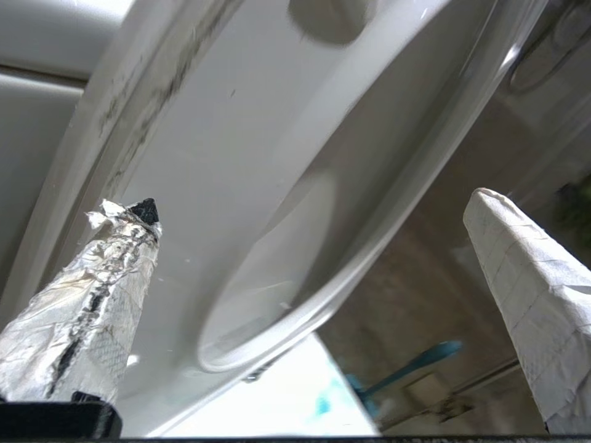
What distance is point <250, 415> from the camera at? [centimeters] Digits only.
43.5

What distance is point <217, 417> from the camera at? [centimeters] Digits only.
41.5

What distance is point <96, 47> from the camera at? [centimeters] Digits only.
16.3

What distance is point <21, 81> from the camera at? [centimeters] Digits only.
15.4

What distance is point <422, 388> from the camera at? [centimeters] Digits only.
78.8

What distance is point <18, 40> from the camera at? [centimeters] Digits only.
14.4

